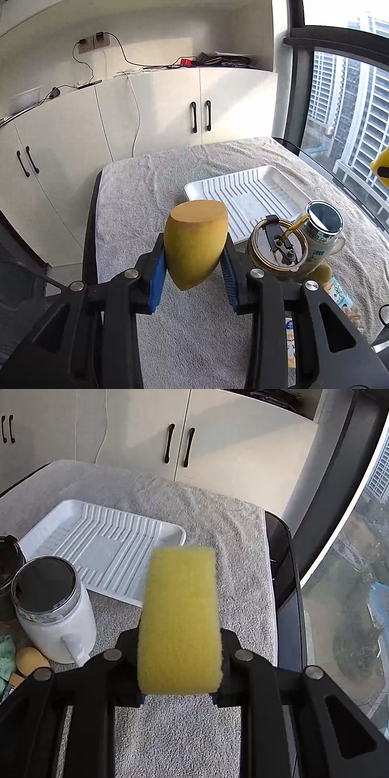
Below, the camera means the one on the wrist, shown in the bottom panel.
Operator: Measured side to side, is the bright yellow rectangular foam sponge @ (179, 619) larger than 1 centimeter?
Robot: Yes
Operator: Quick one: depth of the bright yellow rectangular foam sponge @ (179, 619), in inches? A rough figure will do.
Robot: Looks like 3 inches.
